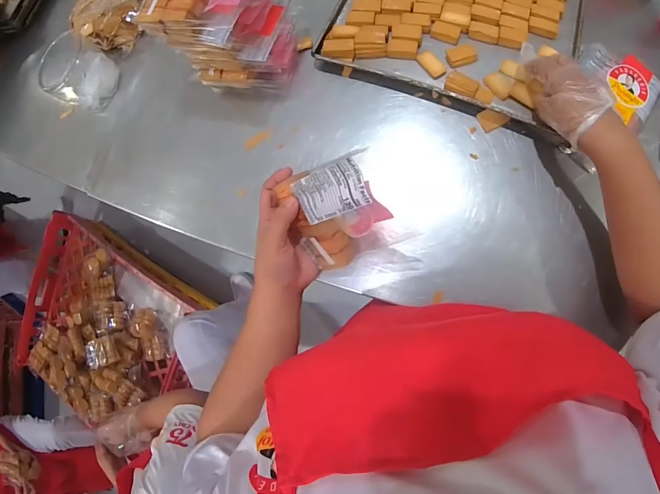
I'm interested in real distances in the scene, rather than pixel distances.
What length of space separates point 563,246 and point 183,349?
83.1 centimetres

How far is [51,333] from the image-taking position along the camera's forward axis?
50.21 inches

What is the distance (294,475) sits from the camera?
215mm

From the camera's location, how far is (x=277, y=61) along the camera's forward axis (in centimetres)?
42.2

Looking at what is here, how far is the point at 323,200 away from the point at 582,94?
0.897 ft

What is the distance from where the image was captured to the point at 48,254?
1407mm

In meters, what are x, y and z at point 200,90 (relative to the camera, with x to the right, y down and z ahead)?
(-0.193, -0.219, 0.520)

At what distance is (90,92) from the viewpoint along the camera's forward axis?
532 millimetres

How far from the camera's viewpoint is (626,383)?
19.6cm

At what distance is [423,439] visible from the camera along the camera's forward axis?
8.33 inches

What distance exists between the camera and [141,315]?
1.148m

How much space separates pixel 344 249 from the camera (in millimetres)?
403

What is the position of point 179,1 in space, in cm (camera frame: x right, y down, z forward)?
(-15.9, -23.5, 31.8)

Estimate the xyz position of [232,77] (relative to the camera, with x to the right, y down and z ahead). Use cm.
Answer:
(-12.6, -20.4, 44.8)
